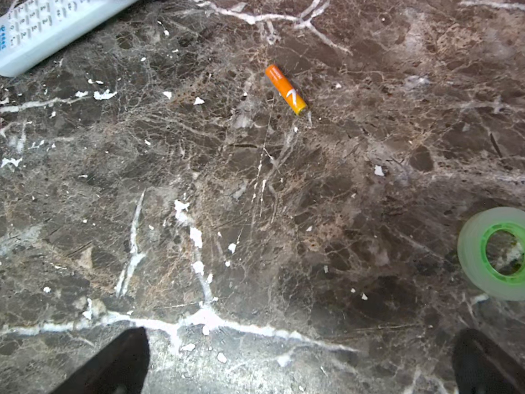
Input: If you convert top-origin pixel y to y-up coordinates using y' = height - y, which has the smaller y', the green disc or the remote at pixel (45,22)?
Output: The green disc
Input: From the camera's angle, does the green disc head right if it's pushed at the remote?
Output: No
Input: After rotating the frame by 180°, which direction from the green disc, left or right, would you look to find the remote?
Output: Right
